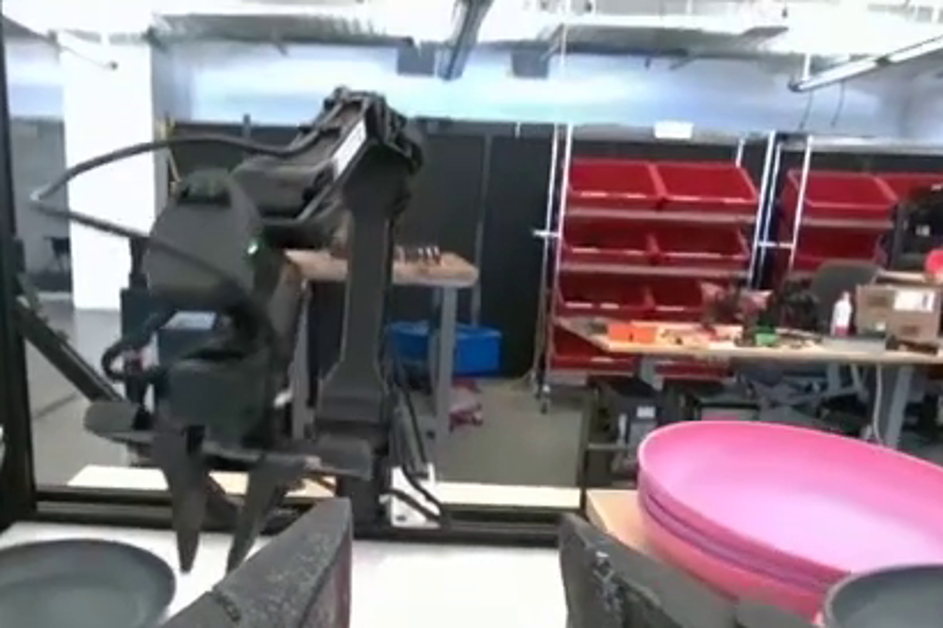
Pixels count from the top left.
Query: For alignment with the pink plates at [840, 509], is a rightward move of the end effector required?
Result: Yep
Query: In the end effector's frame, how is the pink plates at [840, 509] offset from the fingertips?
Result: Right 0.267 meters; down 0.161 meters; forward 0.295 meters
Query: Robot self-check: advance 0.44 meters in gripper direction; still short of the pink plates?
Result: Nope
